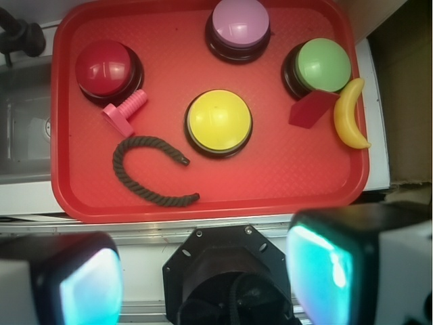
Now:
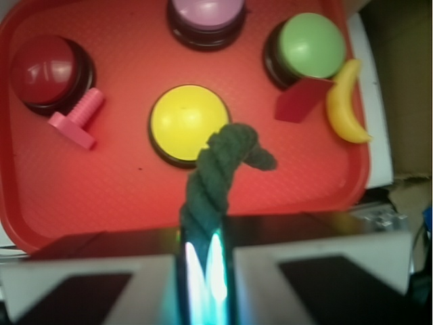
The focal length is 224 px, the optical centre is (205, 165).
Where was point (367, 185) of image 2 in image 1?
[365, 187]
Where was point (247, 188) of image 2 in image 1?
[261, 179]
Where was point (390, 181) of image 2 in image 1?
[387, 186]
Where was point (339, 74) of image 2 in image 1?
[345, 89]
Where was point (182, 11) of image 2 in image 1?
[218, 30]
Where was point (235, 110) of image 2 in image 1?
[256, 114]
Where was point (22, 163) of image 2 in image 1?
[75, 143]
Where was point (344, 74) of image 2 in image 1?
[349, 89]
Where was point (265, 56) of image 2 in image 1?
[284, 71]
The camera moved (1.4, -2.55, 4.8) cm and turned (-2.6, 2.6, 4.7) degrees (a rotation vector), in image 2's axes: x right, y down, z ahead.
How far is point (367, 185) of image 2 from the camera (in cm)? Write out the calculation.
Match in image 1: (365, 187)
Lens distortion: too large to triangulate
Depth ~ 25.8 cm
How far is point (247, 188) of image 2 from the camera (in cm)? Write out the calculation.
Match in image 1: (261, 179)
Lens distortion: small
With the camera's turn undone = (261, 179) rotated by (2.6, -2.6, -4.7) degrees = (251, 165)
Shift in y = 165 - 188 = -23 px
Pixels from centre = 165 - 165 = 0 px
Depth = (focal length * move down - pixels from centre * move ahead) / shift = (224 * (-2.55) - 0 * 4.8) / (-23) = (-571.2 - 0) / (-23) = -571.2 / (-23) = 24.8 cm
